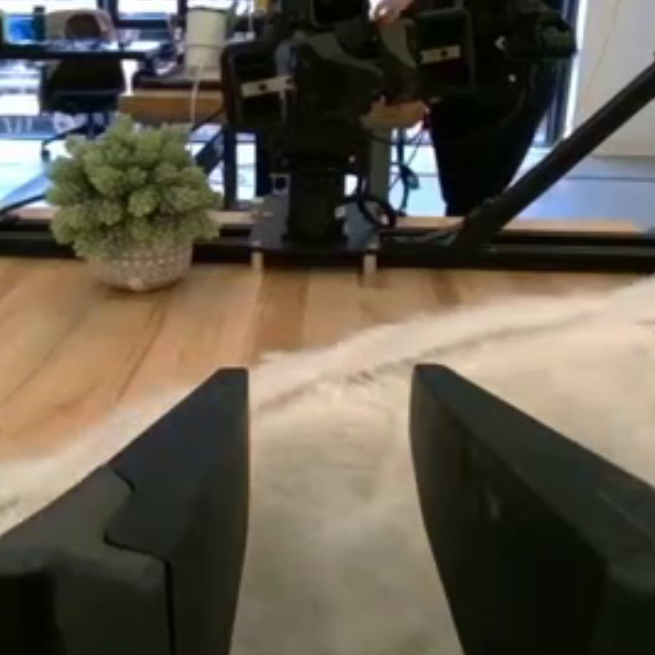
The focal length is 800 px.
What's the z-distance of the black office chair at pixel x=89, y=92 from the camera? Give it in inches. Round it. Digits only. 138
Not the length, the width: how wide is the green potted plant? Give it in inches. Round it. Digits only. 5
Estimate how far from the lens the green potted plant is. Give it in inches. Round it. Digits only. 26
